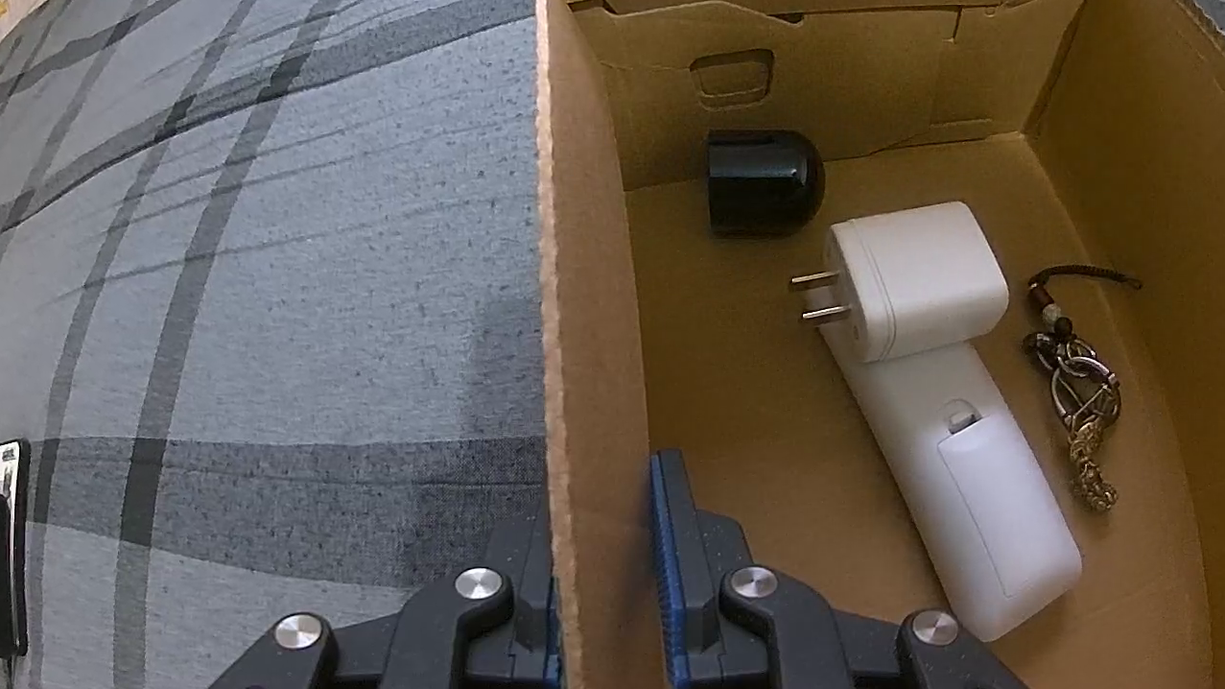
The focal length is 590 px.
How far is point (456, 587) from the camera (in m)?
0.075
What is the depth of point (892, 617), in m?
0.153
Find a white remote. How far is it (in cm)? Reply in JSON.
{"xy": [965, 479], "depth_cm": 14.6}
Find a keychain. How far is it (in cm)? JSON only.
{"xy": [1076, 393], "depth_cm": 16.1}
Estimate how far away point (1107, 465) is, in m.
0.152
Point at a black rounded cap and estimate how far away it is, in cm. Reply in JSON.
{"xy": [765, 196], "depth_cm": 19.8}
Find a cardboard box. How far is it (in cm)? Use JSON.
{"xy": [557, 326], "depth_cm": 9.2}
